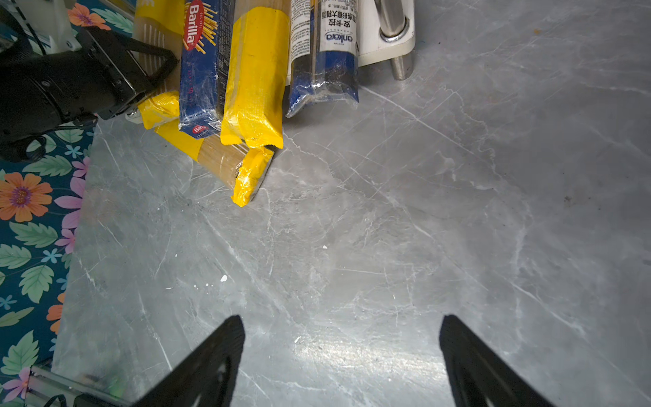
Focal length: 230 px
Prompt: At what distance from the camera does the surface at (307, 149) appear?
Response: ~0.329m

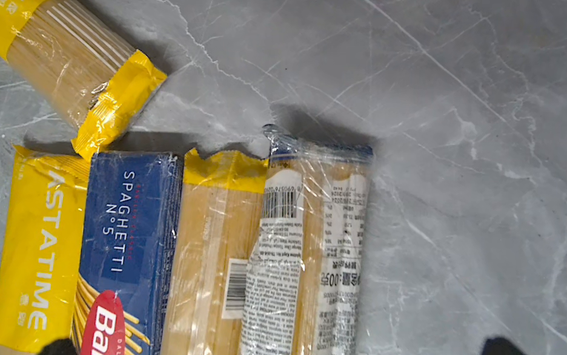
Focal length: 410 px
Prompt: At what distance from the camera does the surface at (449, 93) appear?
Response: ~0.301m

